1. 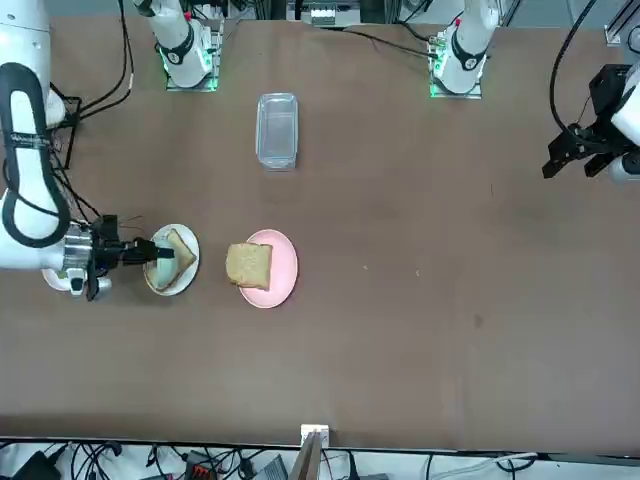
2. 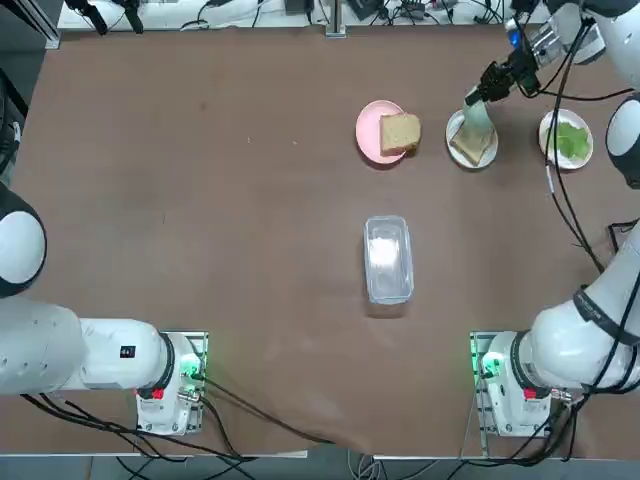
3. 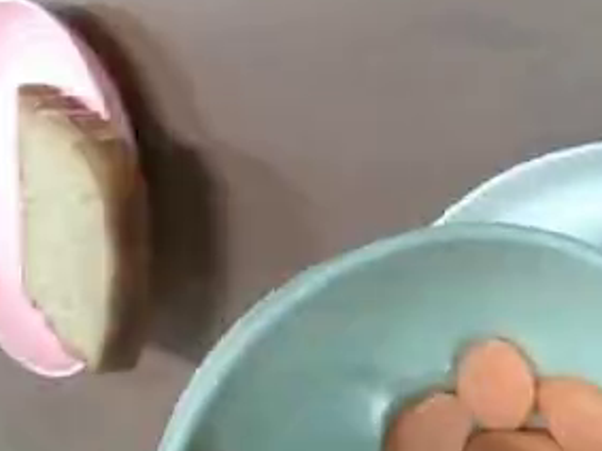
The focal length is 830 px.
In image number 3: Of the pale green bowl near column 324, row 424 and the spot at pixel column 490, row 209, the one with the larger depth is the spot at pixel column 490, row 209.
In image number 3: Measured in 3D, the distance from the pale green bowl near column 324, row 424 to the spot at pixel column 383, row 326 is 2.5 cm.
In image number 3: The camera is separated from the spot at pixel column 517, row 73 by 25.2 cm.
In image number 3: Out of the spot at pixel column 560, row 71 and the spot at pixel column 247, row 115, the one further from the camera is the spot at pixel column 247, row 115.
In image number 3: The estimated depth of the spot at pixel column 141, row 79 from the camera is 37.6 cm.
